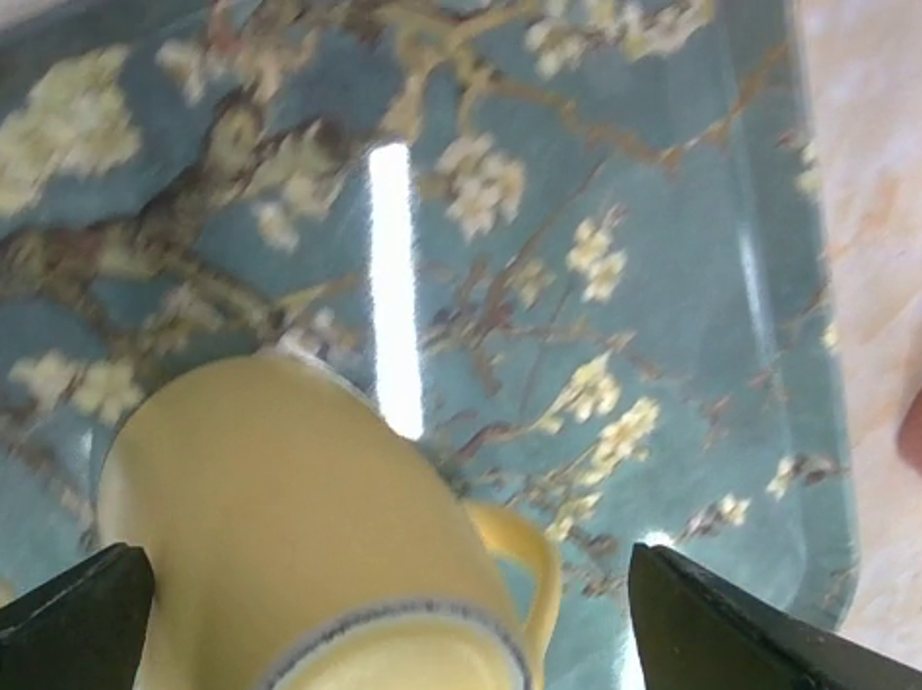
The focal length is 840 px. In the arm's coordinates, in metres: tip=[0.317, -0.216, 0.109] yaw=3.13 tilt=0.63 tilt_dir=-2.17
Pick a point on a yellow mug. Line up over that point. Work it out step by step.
Yellow mug: at (341, 677)
Where the gripper would land: (387, 567)
Offset right in the picture ≈ -0.016 m
Offset up in the picture ≈ -0.006 m
Picture right, in the arm's axes = (cos(yaw), sin(yaw)) = (cos(3.13), sin(3.13)) = (-1.000, 0.012)
Picture up, in the arm's axes = (-sin(yaw), cos(yaw)) = (-0.012, -1.000)
Move = offset right × picture right + offset up × picture up = -0.016 × (-1.000, 0.012) + (-0.006) × (-0.012, -1.000) = (0.016, 0.006) m
Target = tip + move = (0.317, -0.216) + (0.016, 0.006) = (0.333, -0.210) m
Distance to move = √(0.016² + 0.006²) = 0.017 m
Lined up before the move (within 0.02 m)? 0.017 < 0.02, so yes
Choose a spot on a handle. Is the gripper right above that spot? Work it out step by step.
Handle: at (514, 527)
Where the gripper would land: (387, 567)
Offset right in the picture ≈ 0.069 m
Offset up in the picture ≈ -0.036 m (as if seen from straight overhead; perspective puts the point's pixel above the landing spot)
Picture right, in the arm's axes = (cos(yaw), sin(yaw)) = (cos(3.13), sin(3.13)) = (-1.000, 0.012)
Picture up, in the arm's axes = (-sin(yaw), cos(yaw)) = (-0.012, -1.000)
Move = offset right × picture right + offset up × picture up = 0.069 × (-1.000, 0.012) + (-0.036) × (-0.012, -1.000) = (-0.069, 0.037) m
Target = tip + move = (0.317, -0.216) + (-0.069, 0.037) = (0.248, -0.179) m
Distance to move = √((-0.069)² + 0.037²) = 0.078 m
Lined up (within 0.02 m)? 0.078 ≥ 0.02, so no
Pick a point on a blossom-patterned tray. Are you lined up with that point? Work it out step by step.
Blossom-patterned tray: at (461, 187)
Where the gripper would land: (387, 567)
Offset right in the picture ≈ 0.054 m
Offset up in the picture ≈ 0.060 m
Picture right, in the arm's axes = (cos(yaw), sin(yaw)) = (cos(3.13), sin(3.13)) = (-1.000, 0.012)
Picture up, in the arm's axes = (-sin(yaw), cos(yaw)) = (-0.012, -1.000)
Move = offset right × picture right + offset up × picture up = 0.054 × (-1.000, 0.012) + 0.060 × (-0.012, -1.000) = (-0.055, -0.059) m
Target = tip + move = (0.317, -0.216) + (-0.055, -0.059) = (0.262, -0.275) m
Distance to move = √((-0.055)² + (-0.059)²) = 0.081 m
Lined up (within 0.02 m)? 0.081 ≥ 0.02, so no
